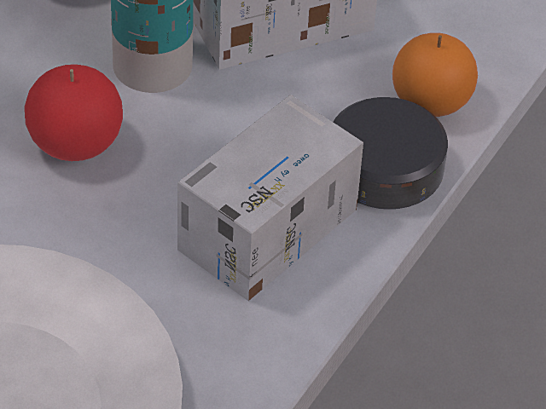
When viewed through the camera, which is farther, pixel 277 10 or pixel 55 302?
pixel 277 10

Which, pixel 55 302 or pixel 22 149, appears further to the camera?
pixel 22 149

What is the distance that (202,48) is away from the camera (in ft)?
5.167

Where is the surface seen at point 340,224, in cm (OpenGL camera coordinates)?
(4.8, -1.4, -146.3)

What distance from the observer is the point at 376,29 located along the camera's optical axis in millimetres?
1596

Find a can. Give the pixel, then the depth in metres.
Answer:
(396,151), 1.464 metres

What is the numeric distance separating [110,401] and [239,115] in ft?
0.916

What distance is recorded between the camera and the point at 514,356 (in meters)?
2.470

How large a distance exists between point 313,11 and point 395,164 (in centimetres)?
16.2

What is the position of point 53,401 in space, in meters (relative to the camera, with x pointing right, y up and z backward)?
(-0.143, -0.128, -1.347)

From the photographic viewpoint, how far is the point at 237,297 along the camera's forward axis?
1.415 m

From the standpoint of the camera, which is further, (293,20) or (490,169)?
(490,169)

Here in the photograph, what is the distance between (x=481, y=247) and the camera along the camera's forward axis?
258.1cm

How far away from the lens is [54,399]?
1.348 m

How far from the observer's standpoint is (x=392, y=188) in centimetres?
145.2

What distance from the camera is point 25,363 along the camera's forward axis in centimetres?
136.6

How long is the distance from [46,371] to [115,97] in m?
0.216
